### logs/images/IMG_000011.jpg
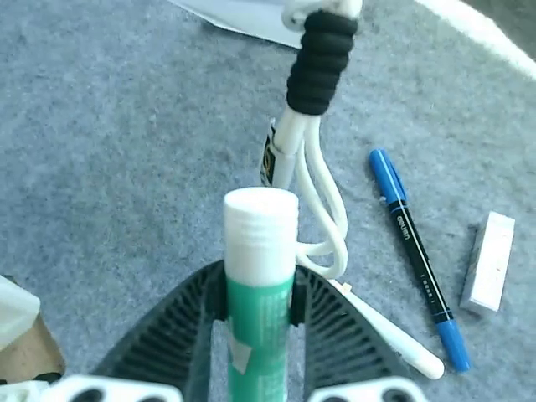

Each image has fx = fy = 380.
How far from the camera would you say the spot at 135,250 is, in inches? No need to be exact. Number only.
9
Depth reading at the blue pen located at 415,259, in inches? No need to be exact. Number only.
9
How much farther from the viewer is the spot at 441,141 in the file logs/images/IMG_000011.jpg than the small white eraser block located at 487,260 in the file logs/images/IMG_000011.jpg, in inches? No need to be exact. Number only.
2
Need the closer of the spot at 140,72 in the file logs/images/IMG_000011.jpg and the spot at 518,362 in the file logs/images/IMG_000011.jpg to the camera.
spot at 518,362 in the file logs/images/IMG_000011.jpg
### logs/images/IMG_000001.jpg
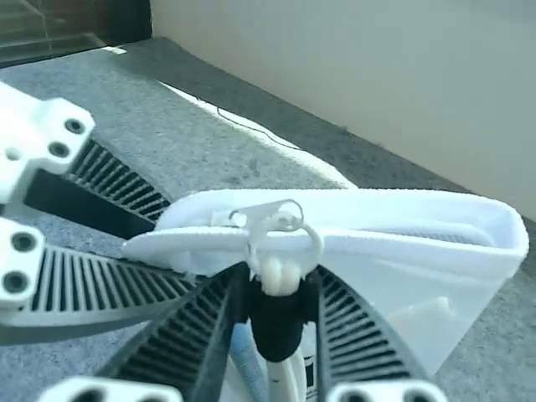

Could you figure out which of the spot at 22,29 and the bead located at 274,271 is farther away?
spot at 22,29
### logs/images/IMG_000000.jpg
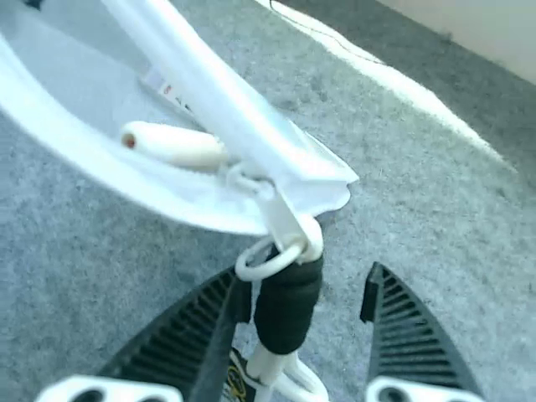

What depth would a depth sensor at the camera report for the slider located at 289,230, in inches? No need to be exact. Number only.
4
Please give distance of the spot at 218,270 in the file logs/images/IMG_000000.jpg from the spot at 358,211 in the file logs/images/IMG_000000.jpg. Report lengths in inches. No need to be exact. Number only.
4
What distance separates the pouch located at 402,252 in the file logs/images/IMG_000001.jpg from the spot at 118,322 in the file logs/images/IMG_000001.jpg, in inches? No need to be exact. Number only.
4
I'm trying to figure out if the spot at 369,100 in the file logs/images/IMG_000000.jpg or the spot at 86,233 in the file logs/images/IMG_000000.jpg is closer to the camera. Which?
spot at 86,233 in the file logs/images/IMG_000000.jpg
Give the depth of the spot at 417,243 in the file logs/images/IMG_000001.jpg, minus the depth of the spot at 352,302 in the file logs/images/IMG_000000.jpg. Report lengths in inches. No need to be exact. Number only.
-4
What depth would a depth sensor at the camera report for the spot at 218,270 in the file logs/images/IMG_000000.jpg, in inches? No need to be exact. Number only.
9
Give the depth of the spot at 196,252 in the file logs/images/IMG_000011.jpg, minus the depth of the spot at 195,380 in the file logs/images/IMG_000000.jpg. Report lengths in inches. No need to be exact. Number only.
6
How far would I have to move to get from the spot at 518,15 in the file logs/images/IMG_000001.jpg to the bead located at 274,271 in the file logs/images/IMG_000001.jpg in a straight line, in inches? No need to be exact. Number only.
15
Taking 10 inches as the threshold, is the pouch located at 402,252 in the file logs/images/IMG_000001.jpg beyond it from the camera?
No
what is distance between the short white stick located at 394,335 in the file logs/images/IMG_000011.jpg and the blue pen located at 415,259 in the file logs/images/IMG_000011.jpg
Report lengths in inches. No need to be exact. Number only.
2
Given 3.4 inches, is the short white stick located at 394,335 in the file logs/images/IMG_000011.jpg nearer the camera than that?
No
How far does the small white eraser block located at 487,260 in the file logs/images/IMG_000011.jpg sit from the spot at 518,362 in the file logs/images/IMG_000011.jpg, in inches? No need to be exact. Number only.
2
